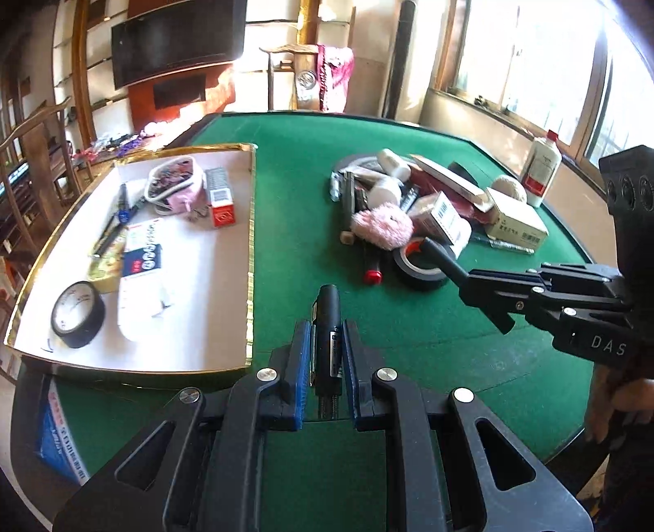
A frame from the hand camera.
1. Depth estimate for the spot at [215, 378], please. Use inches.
About 4.6 inches from the camera.
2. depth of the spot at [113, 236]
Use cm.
Roughly 17.5 centimetres from the viewpoint.
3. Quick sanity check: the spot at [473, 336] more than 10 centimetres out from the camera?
yes
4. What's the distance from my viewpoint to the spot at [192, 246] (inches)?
The depth is 8.6 inches.
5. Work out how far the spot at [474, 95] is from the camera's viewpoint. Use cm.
About 131.3 centimetres from the camera.
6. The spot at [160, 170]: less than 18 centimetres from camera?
no
